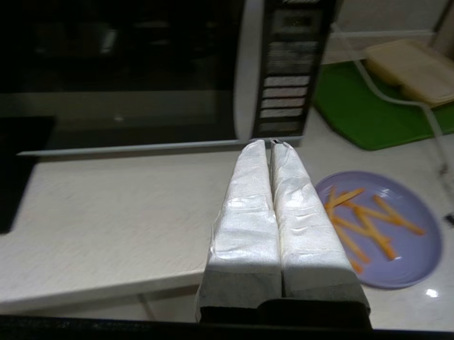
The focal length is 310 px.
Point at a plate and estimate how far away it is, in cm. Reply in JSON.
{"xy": [399, 273], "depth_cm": 42.0}
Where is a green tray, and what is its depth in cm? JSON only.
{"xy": [380, 125], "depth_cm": 60.4}
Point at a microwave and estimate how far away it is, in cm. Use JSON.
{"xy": [154, 72], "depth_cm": 42.9}
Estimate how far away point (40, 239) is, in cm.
43.9
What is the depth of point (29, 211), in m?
0.47
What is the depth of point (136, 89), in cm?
44.5
